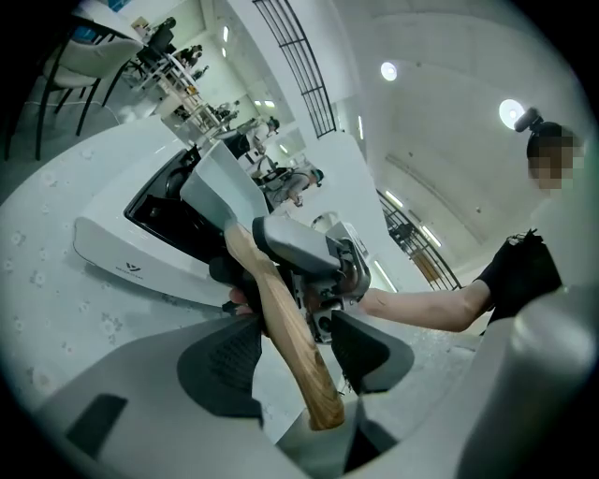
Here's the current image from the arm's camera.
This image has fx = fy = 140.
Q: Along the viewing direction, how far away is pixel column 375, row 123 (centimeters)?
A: 414.9 cm
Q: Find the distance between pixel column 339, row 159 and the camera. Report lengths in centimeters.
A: 341.8 cm
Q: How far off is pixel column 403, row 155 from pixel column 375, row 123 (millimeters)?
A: 1727 mm
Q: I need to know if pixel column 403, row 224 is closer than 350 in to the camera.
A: yes
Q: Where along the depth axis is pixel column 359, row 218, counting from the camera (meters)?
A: 2.569 m
